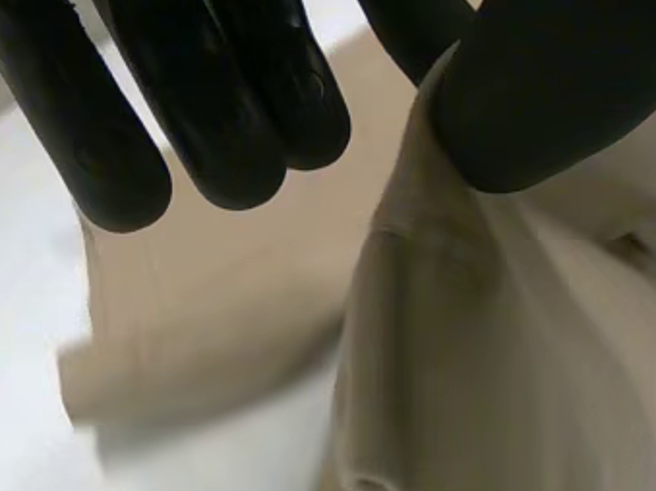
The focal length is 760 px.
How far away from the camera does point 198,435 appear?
338 mm

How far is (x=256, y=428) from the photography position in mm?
329

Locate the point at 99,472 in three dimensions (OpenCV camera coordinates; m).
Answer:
(-0.103, 0.103, 0.345)

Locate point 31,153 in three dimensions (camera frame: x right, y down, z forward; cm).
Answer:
(-25.9, -8.1, 65.8)

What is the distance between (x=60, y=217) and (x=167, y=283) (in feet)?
0.55

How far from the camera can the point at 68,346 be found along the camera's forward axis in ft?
1.32

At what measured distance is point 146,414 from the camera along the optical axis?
14.22 inches

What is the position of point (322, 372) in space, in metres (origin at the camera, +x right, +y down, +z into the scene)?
(-0.003, 0.055, 0.336)

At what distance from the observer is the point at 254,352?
35.7 centimetres

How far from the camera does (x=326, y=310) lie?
1.180 ft

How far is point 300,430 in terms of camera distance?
1.046 ft

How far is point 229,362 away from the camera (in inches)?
14.14

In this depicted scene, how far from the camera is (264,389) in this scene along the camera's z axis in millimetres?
342
